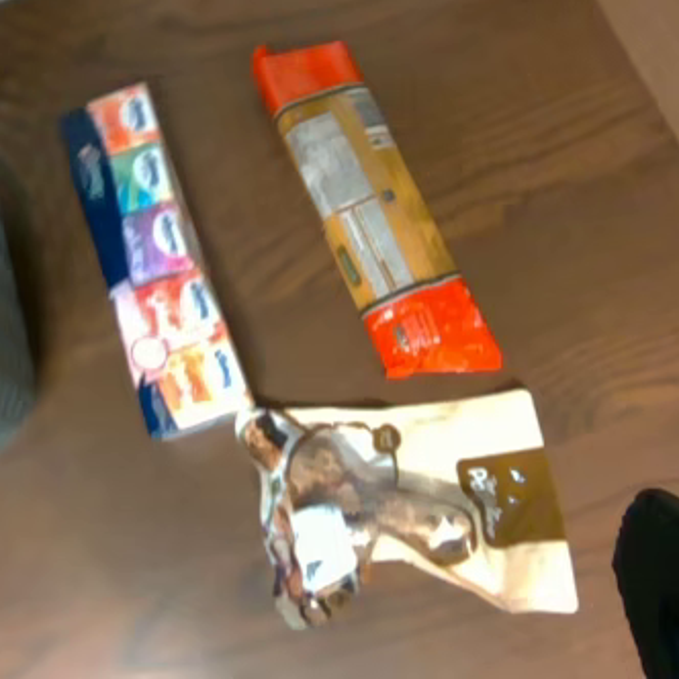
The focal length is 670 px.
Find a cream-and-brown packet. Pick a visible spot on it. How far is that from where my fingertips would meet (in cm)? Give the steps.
Where the fingertips would meet: at (258, 551), depth ≈ 9.5 cm
Cream-and-brown packet: at (414, 483), depth ≈ 48.8 cm
Ahead = object depth - fingertip depth = 48.8 - 9.5 = 39.3 cm
Right of the fingertips ≈ 11.4 cm
Down from the fingertips ≈ 9.5 cm
Total distance = √(ahead² + right² + down²) = √(39.3² + 11.4² + 9.5²) = 42.0 cm
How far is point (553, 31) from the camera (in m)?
0.60
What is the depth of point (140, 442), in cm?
50.3
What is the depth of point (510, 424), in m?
0.50
